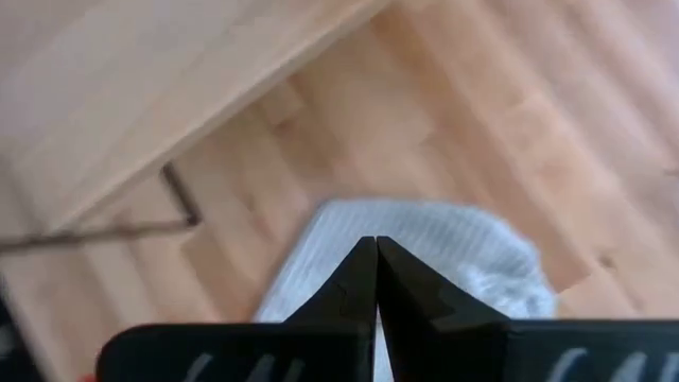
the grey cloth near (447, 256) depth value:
25.9cm
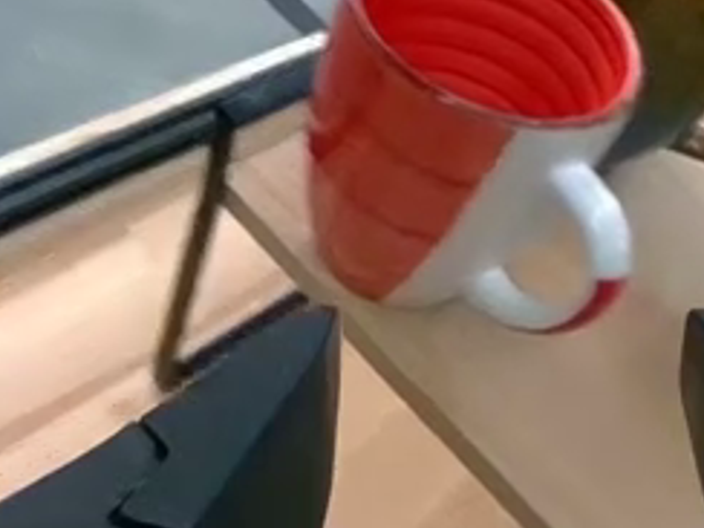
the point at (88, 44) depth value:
174.4cm
